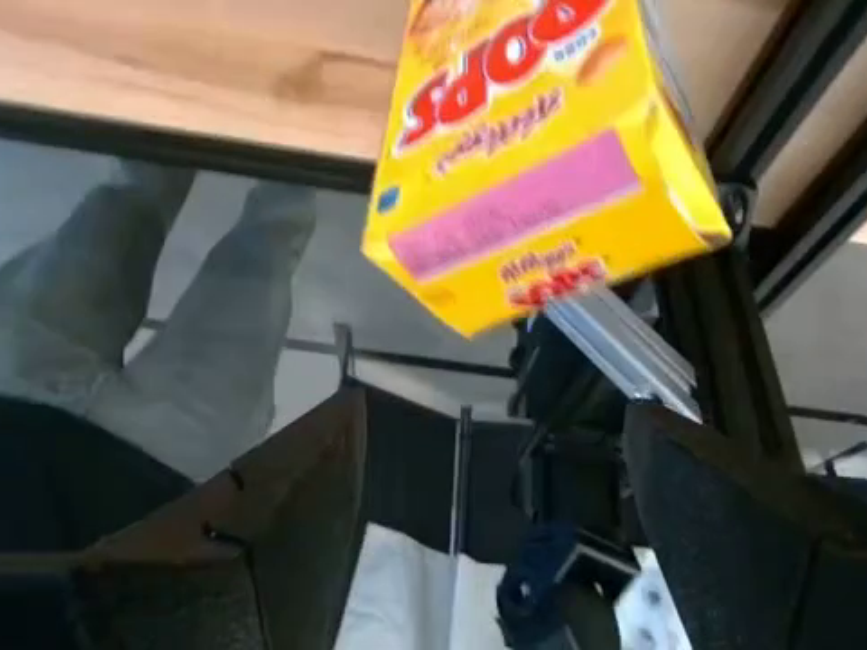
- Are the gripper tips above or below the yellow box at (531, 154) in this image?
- The gripper tips appear below the yellow box at (531, 154) in the image.
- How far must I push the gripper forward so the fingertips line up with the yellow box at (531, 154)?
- The yellow box at (531, 154) is 0.028 m ahead.
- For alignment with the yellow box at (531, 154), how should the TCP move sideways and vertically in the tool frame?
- It needs 0.007 m right and 0.047 m up.
